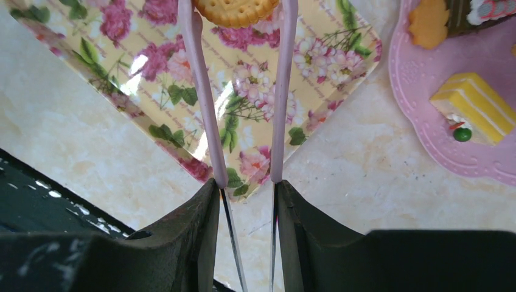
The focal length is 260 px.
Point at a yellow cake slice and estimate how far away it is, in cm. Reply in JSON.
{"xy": [467, 100], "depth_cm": 22.9}
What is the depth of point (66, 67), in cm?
25.5
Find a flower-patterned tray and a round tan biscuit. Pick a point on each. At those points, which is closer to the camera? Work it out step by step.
Flower-patterned tray: pixel (115, 38), depth ≈ 24.6 cm
Round tan biscuit: pixel (232, 13), depth ≈ 12.9 cm
Comparison: 12.9 < 24.6
Closer to the camera: round tan biscuit
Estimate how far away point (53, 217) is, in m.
0.277
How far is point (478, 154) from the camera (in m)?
0.252
